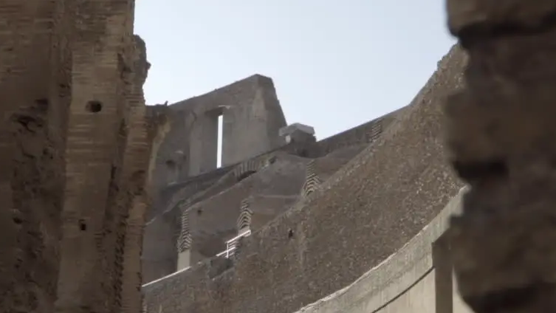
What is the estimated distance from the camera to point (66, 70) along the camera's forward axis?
9.07 metres

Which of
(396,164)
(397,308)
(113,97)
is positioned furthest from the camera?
(396,164)

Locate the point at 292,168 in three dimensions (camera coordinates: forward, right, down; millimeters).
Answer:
(32279, 363, 300)

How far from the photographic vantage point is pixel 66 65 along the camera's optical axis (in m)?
9.12

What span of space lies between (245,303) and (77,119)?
11510 millimetres

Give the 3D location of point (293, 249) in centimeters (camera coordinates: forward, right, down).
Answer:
(2113, 25, 150)

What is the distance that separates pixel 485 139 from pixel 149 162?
12.4m

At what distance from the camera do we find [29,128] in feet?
27.9

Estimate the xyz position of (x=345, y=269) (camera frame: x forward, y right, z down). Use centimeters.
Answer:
(1898, 97, 164)

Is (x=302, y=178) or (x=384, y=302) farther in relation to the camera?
(x=302, y=178)

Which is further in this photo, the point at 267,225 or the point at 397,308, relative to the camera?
the point at 267,225

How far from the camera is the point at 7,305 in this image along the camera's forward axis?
25.8 ft

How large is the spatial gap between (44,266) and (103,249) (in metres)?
2.74

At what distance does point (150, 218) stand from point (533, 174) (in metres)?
34.7

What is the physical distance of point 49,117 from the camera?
340 inches

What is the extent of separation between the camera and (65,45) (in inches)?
360

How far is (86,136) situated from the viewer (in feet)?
37.3

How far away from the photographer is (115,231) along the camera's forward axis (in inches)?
453

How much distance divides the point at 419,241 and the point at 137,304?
303cm

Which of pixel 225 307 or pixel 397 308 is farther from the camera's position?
pixel 225 307

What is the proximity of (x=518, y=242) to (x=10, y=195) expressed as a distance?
645cm

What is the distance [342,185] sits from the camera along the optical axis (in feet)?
64.1

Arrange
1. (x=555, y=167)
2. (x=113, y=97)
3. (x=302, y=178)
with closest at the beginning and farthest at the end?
(x=555, y=167)
(x=113, y=97)
(x=302, y=178)
